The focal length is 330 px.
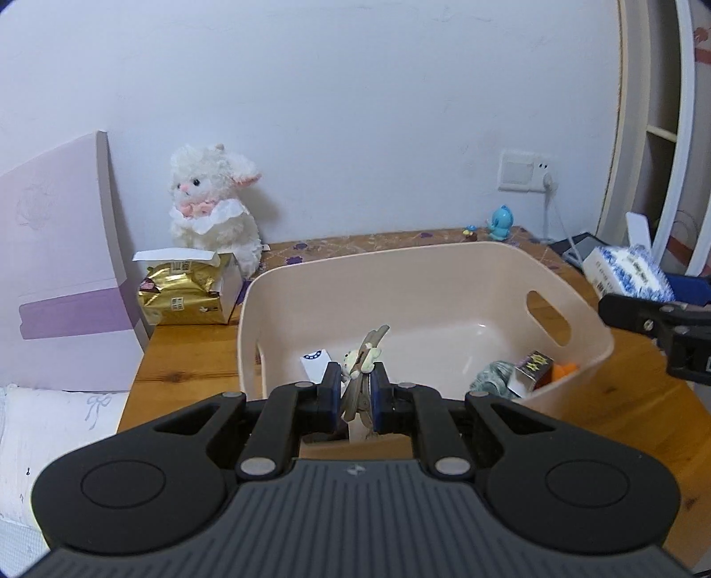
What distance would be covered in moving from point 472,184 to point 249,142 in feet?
1.45

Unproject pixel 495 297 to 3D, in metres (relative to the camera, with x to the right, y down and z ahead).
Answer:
(0.168, 0.010, 0.376)

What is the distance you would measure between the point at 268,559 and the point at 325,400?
6.6cm

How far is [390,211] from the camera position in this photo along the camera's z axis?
63.3cm

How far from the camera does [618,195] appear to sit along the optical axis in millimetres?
683

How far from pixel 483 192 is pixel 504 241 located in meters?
0.11

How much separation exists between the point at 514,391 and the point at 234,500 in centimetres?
27.3

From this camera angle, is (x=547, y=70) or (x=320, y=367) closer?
(x=320, y=367)

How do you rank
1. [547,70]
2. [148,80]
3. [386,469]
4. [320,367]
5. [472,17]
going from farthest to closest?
1. [547,70]
2. [472,17]
3. [148,80]
4. [320,367]
5. [386,469]

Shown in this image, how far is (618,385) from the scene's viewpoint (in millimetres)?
300

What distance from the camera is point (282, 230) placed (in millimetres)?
613

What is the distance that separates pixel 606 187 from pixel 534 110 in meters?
0.35

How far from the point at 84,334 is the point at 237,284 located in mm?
401

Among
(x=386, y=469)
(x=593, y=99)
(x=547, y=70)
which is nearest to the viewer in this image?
(x=386, y=469)

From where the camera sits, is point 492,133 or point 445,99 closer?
point 445,99

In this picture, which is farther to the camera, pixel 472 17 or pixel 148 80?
pixel 472 17

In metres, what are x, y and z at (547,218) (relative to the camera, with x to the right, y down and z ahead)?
(0.468, -0.176, 0.707)

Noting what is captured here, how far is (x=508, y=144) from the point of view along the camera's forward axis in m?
0.59

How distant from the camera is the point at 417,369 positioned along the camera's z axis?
348 mm

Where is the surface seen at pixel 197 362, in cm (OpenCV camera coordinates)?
(-19.3, 8.8, 36.2)

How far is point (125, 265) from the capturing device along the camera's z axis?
549 millimetres

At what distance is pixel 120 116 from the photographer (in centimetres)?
41.9

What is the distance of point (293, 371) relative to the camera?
0.34 metres
